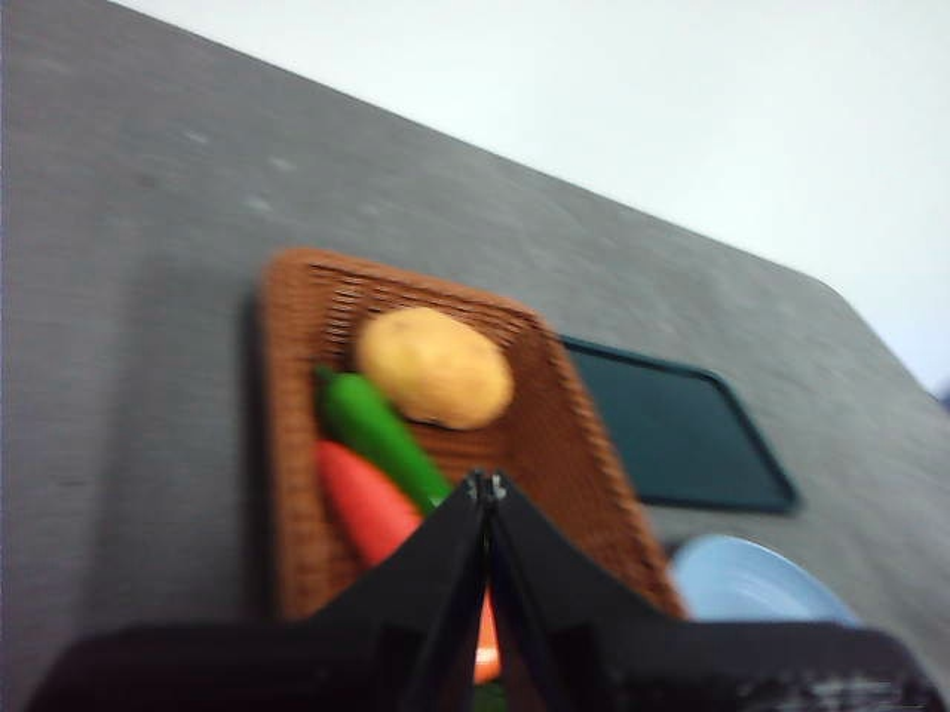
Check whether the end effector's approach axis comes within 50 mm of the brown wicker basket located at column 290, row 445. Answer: No
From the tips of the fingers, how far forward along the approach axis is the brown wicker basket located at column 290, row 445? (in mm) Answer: 132 mm
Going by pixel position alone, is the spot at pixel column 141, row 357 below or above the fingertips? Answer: Above
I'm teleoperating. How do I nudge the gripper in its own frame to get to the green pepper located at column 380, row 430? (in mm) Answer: Left: 54 mm, then down: 84 mm, then forward: 194 mm
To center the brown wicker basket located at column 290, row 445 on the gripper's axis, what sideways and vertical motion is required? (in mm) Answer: Left: 81 mm, then down: 60 mm
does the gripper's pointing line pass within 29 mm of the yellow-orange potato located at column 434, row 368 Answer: No
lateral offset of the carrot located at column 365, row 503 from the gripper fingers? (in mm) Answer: Left: 56 mm
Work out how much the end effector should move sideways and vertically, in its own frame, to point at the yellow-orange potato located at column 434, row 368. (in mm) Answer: Left: 28 mm, then down: 62 mm
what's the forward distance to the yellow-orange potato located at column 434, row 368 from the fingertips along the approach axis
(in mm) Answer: 225 mm
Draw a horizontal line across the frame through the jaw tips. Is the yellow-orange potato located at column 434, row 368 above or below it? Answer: Above
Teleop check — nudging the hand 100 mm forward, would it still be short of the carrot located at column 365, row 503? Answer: Yes
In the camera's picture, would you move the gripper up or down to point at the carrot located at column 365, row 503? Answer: Down
